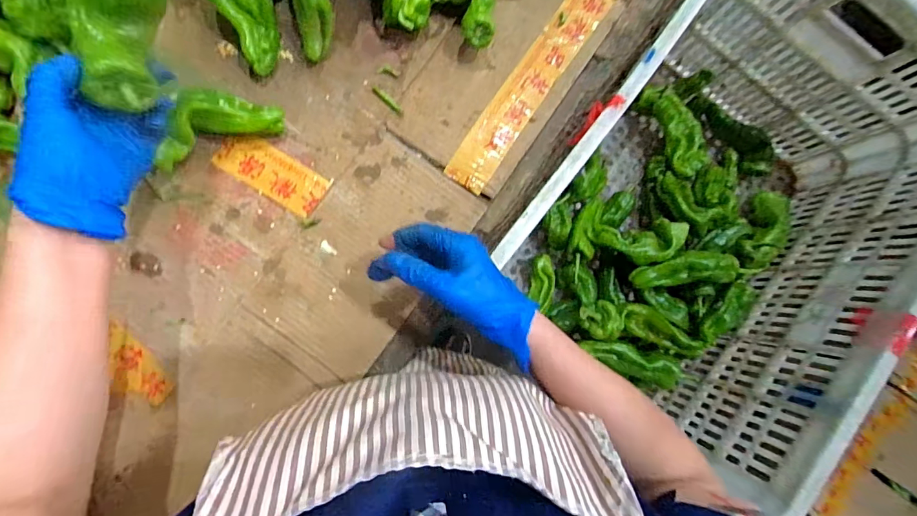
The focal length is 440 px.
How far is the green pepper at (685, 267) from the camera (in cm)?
63.7
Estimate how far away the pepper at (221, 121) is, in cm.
44.5
